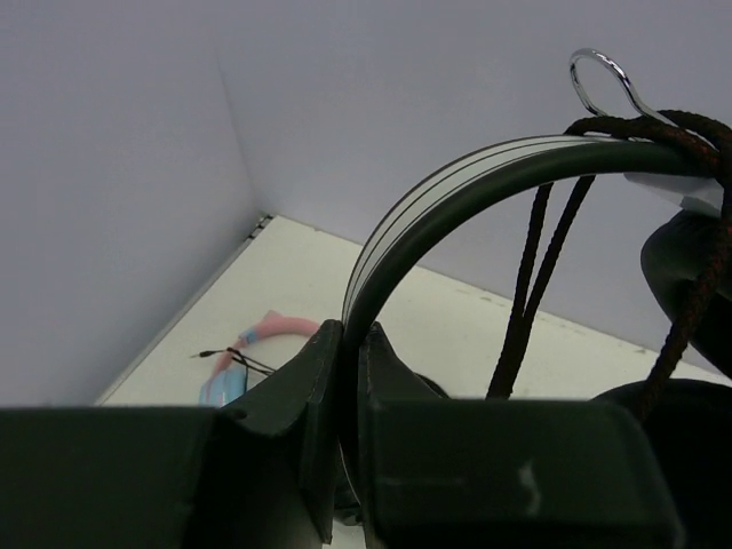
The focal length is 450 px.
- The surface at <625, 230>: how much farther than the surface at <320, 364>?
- 42.7 centimetres.
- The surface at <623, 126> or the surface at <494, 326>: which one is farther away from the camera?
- The surface at <494, 326>.
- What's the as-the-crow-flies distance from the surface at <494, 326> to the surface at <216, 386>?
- 40.5 centimetres.
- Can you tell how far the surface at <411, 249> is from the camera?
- 11.6 centimetres.
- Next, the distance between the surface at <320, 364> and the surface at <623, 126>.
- 10.1 centimetres.
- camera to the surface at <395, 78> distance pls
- 53.9 centimetres.
